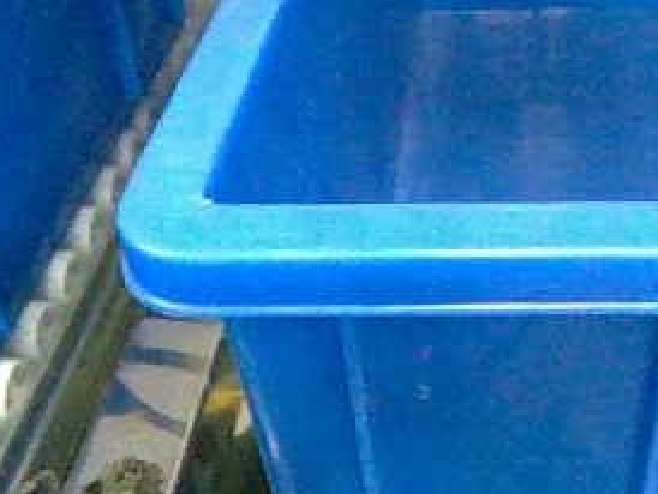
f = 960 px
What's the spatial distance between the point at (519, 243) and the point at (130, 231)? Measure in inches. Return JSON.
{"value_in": 2.8}

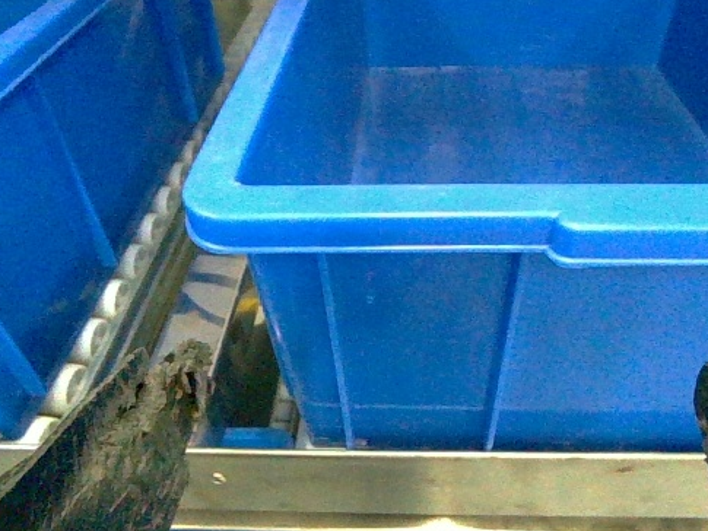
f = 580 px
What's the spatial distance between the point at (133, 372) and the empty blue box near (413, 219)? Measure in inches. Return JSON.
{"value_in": 3.9}

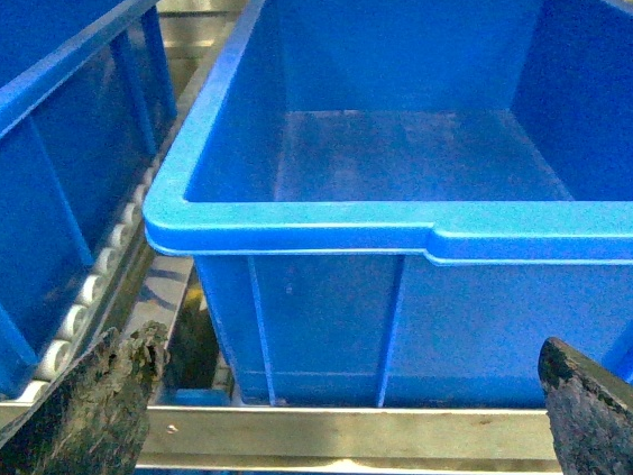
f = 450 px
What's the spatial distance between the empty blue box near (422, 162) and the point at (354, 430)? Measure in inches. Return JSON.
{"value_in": 14.1}

